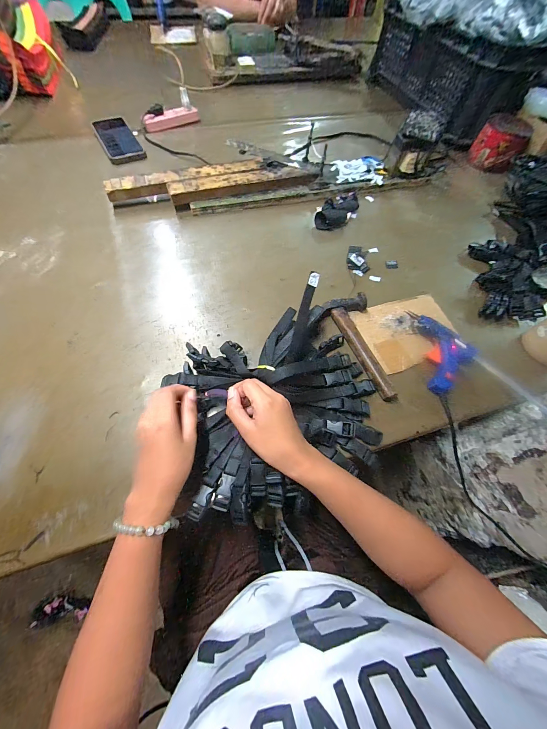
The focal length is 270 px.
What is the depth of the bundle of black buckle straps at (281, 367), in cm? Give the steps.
Edge pixels: (363, 295), (188, 518)
Real span across the line of sight ≈ 38.1 cm
Apparent span = √((363 − 188)² + (518 − 295)²) = 283 px
Distance = focal length × real span / apparent span = 270 × 38.1 / 283 = 36.3 cm
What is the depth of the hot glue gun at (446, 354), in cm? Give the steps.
Edge pixels: (408, 314), (469, 364)
Real span across the line of sight ≈ 13.0 cm
Apparent span = √((469 − 408)² + (364 − 314)²) = 79 px
Distance = focal length × real span / apparent span = 270 × 13.0 / 79 = 44.4 cm
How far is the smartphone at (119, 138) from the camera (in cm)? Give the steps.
Edge pixels: (105, 119), (130, 162)
Real span across the line of sight ≈ 11.9 cm
Apparent span = √((130 − 105)² + (162 − 119)²) = 50 px
Distance = focal length × real span / apparent span = 270 × 11.9 / 50 = 64.3 cm
